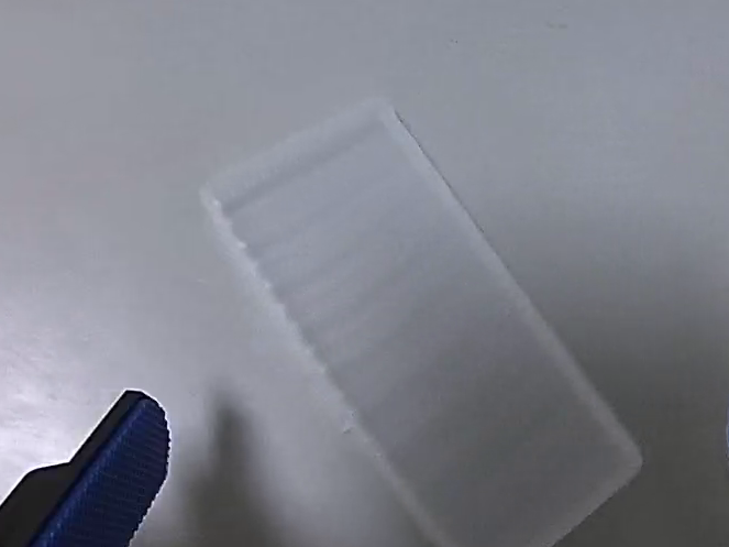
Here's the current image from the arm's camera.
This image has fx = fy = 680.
Q: Would the translucent ribbed plastic tray make it through a 2 cm-wide passage? Write 1 for yes and 0 for no.
A: 0
Q: Find the depth of the translucent ribbed plastic tray. Give it in cm.
A: Approximately 14.9 cm
